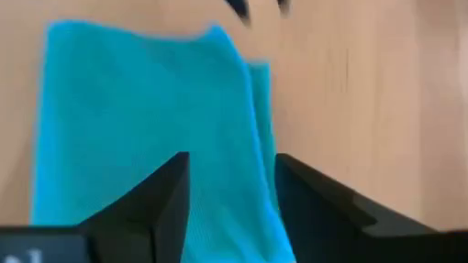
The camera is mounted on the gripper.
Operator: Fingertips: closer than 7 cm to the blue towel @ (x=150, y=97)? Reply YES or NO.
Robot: NO
